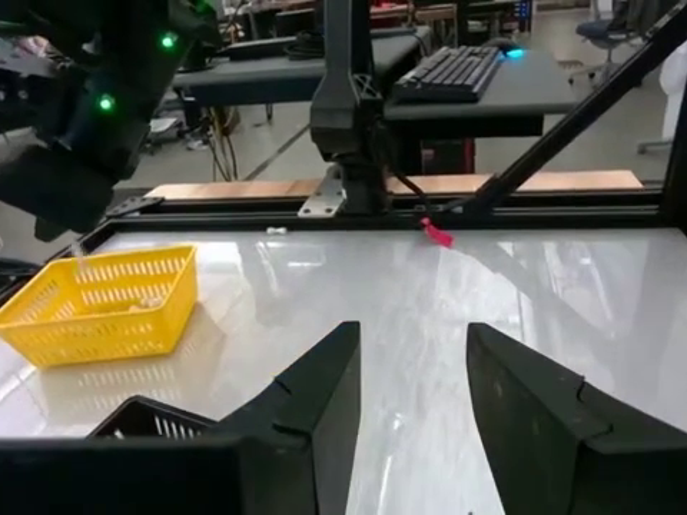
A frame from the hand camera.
**sideways move needed to align with the yellow basket located at (75, 319)?**
25.7 cm left

**How far in the gripper's pointing direction does the black basket located at (145, 417) lie beyond the fingertips?**
14.3 cm

**The gripper must shift which way to line up with the black basket located at (145, 417), left or right?**
Left

